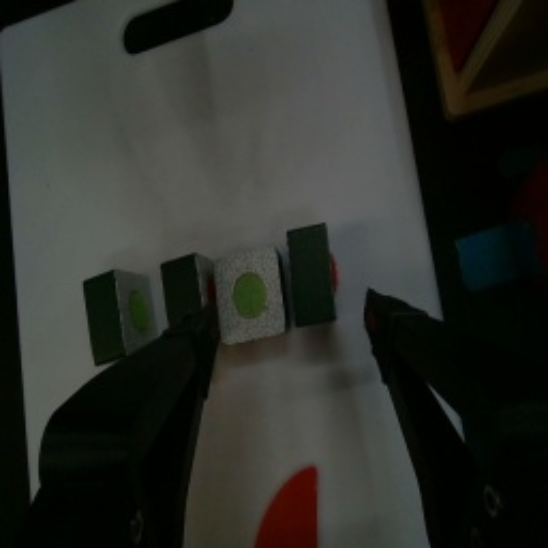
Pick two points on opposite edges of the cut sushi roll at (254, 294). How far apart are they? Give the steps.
Actual size ≈ 3.6 cm
Endpoints: (216, 299), (282, 291)
Size in pixels = √((282 − 216)² + (299 − 291)²) = 66 px
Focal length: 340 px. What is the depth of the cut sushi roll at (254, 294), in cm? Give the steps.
Depth = focal length × actual size ÷ size in pixels = 340 × 3.6 ÷ 66 = 18.5 cm
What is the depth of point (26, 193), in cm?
23.4
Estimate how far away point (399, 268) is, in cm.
19.7
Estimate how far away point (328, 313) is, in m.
0.171
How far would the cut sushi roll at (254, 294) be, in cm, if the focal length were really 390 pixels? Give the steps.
Depth = focal length × actual size ÷ size in pixels = 390 × 3.6 ÷ 66 = 21.3 cm
